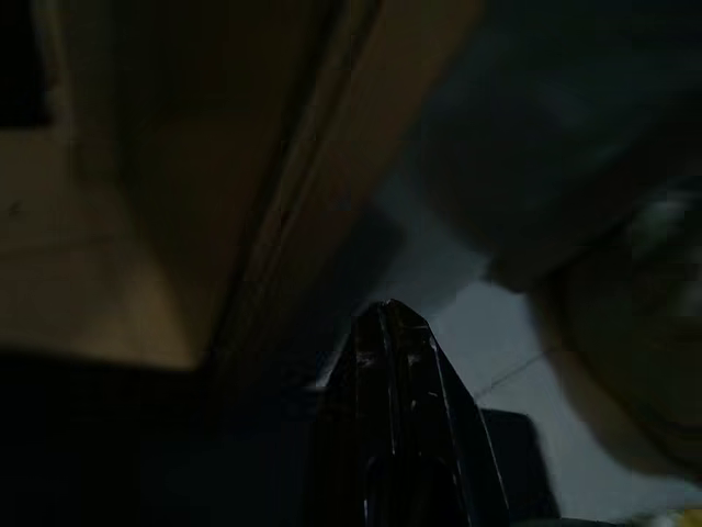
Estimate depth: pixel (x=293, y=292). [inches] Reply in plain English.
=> In camera coordinates, pixel (x=293, y=292) has a depth of 16.7 inches.
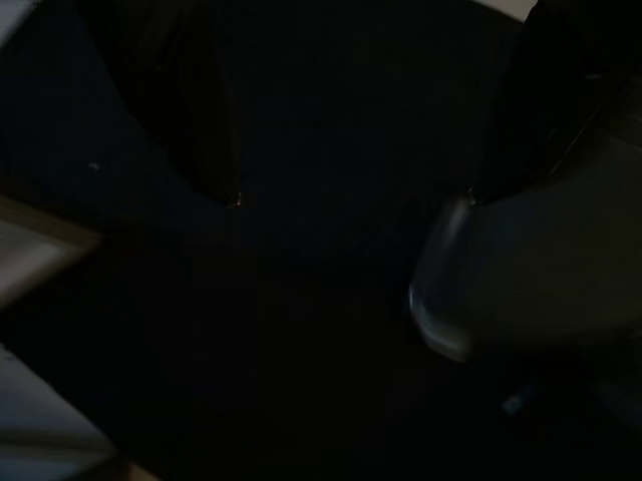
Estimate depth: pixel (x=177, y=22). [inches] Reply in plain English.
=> In camera coordinates, pixel (x=177, y=22) has a depth of 2.5 inches.
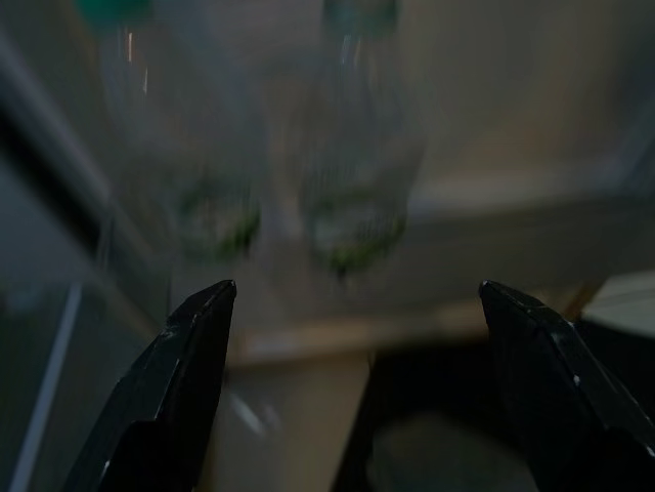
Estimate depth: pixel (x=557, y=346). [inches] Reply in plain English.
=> In camera coordinates, pixel (x=557, y=346) has a depth of 3.0 inches.
